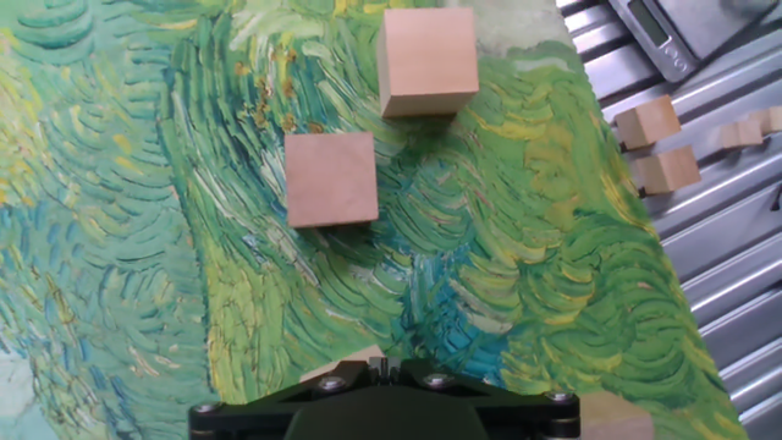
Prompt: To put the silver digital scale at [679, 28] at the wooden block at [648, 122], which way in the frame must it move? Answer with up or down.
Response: down

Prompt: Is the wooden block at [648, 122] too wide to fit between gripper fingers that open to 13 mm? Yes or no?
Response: yes

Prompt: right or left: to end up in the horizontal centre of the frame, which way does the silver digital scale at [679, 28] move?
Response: left

